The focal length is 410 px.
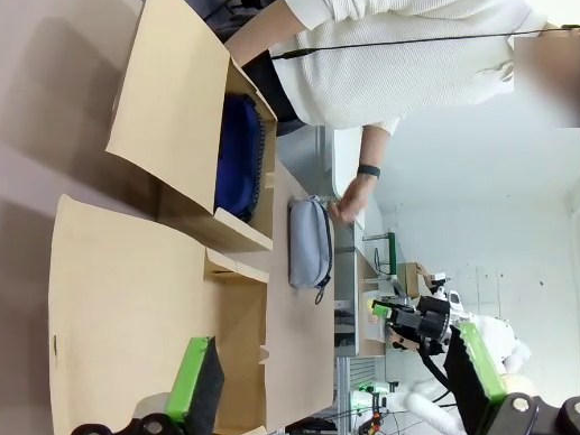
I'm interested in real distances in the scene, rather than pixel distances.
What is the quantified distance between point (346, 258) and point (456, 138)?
1.634 metres

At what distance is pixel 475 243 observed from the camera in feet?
12.052

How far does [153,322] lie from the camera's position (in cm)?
35.3

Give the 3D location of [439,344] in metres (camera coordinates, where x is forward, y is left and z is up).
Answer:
(0.823, -0.327, -0.279)

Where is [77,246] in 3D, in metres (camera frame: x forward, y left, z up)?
(0.286, 0.165, -0.021)

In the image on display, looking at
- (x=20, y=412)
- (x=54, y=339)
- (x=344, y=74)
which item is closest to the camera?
(x=54, y=339)

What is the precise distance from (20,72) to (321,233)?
76.0 centimetres

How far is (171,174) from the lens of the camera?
39.1cm

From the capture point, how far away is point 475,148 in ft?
10.350

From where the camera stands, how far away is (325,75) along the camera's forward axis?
0.834 m

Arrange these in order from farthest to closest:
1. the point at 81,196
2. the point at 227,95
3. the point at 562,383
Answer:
the point at 562,383, the point at 227,95, the point at 81,196

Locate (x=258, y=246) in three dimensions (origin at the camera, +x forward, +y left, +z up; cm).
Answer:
(59.1, 4.6, -4.1)

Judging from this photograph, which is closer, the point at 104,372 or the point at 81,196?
the point at 104,372

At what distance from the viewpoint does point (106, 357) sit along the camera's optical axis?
0.953 feet

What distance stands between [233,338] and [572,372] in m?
3.741

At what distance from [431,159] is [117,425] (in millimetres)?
3450

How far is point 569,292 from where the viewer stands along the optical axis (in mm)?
3207

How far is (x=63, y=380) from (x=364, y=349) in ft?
6.445

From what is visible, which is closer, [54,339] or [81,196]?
[54,339]

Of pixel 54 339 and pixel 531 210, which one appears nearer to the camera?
pixel 54 339

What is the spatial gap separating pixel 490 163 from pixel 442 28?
9.734 feet

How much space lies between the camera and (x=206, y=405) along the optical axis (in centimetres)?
11.7

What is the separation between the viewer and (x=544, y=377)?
2.981 meters
